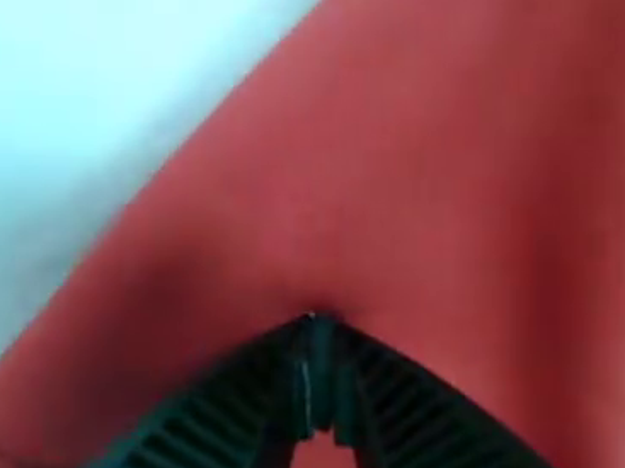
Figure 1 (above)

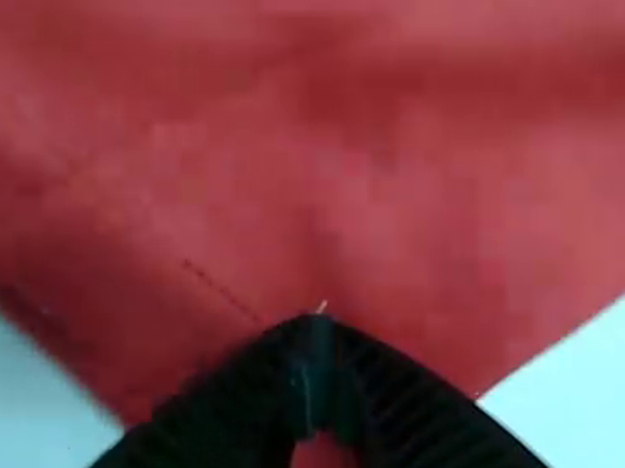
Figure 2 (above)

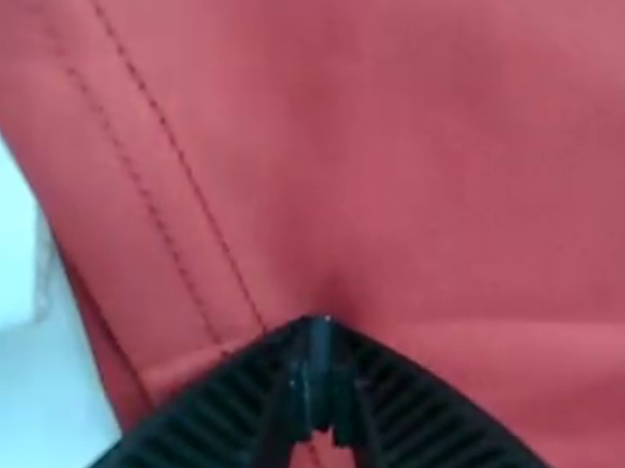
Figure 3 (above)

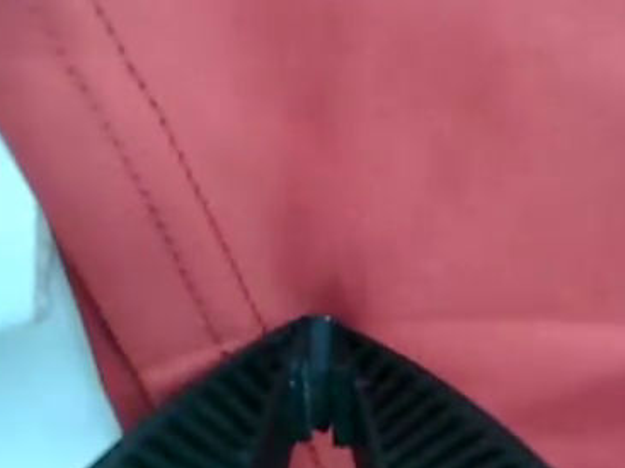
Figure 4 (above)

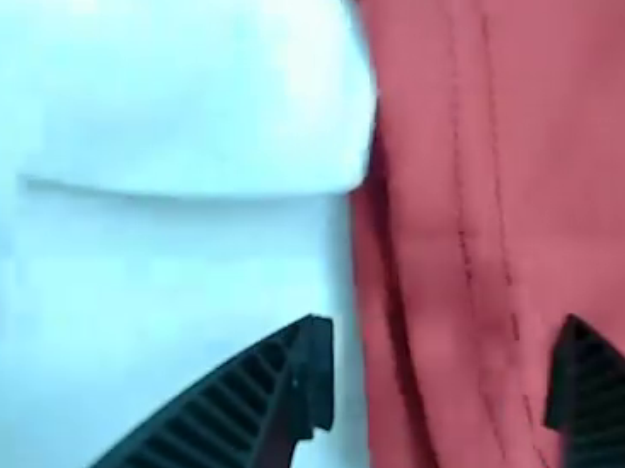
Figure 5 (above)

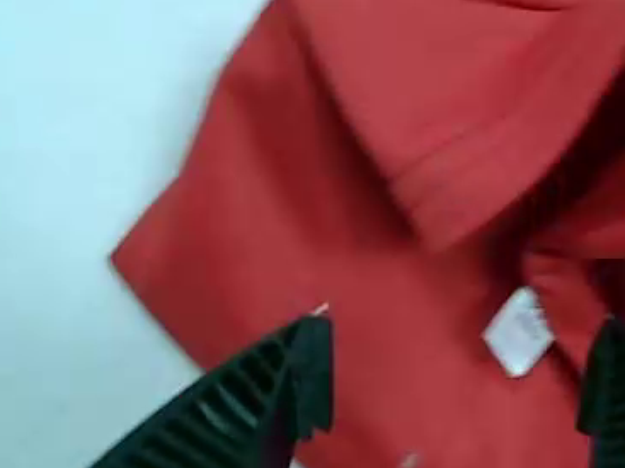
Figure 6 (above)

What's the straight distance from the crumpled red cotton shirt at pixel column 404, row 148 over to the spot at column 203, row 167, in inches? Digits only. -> 2.4
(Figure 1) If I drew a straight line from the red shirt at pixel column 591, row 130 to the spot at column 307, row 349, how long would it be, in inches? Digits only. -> 2.4
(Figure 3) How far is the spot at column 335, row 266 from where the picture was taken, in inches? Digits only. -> 4.8
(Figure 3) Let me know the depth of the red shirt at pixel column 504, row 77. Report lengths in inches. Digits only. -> 4.5
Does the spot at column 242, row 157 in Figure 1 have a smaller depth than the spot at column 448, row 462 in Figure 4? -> no
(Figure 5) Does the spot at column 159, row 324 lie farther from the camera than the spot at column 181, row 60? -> yes
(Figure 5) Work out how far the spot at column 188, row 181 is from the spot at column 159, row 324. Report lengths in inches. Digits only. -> 1.4
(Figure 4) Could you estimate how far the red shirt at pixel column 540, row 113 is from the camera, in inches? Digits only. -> 4.6
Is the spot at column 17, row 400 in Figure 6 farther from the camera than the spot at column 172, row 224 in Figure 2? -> yes
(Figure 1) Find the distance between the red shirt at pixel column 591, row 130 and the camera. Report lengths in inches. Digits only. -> 5.1
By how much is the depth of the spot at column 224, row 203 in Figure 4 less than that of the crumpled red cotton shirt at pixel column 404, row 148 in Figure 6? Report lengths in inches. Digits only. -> 3.2
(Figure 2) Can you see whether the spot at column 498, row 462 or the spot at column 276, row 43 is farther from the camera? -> spot at column 276, row 43
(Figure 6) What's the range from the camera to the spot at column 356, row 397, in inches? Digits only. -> 8.6
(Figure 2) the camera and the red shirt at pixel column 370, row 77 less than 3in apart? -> no
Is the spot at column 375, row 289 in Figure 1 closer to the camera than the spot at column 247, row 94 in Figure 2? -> no
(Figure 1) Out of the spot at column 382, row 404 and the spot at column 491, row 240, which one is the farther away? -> spot at column 491, row 240
